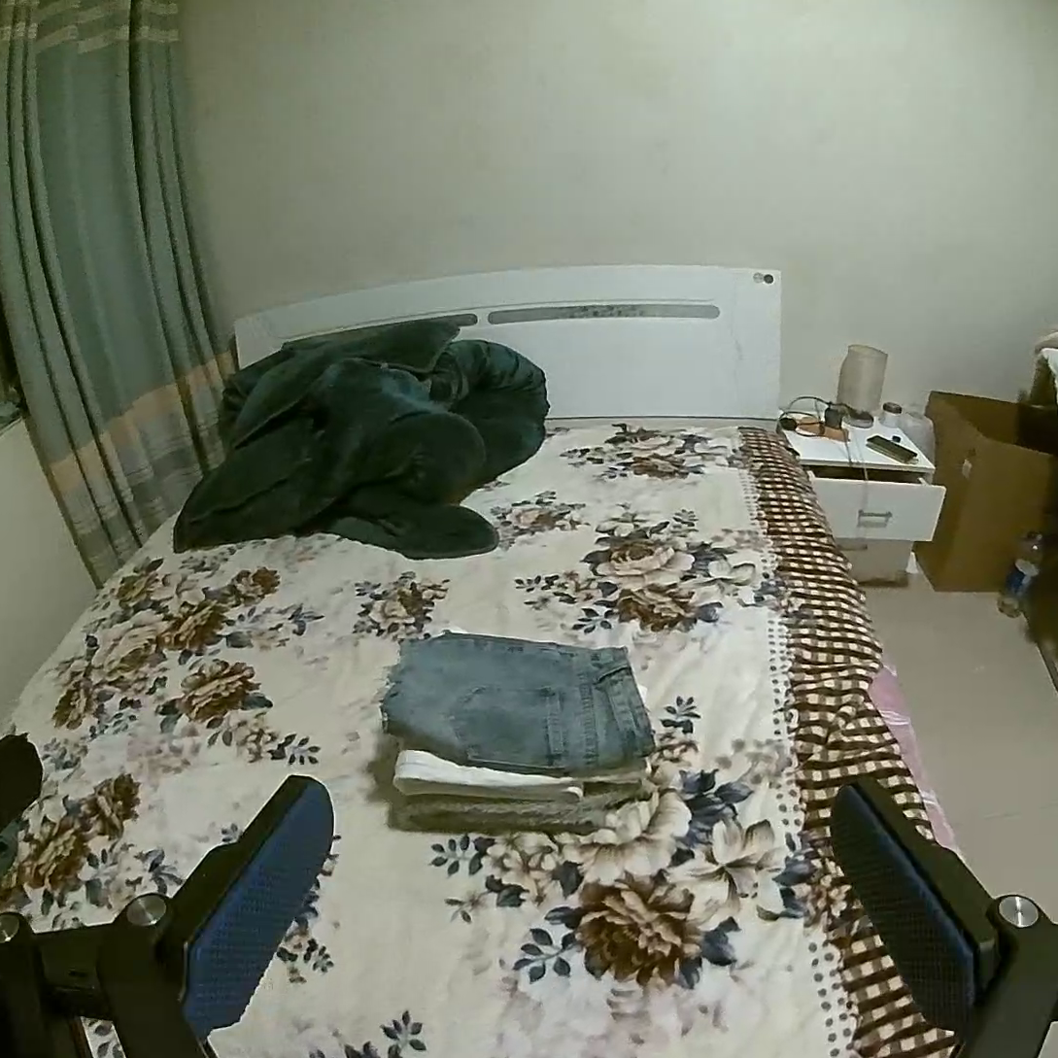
The nightstand — depth? Measure in mm.
1609
The flowered sheet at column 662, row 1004 — depth? Measure in mm.
551
The jeans — depth? Measure in mm.
742
Whats the length of the jeans
Measure in mm.
320
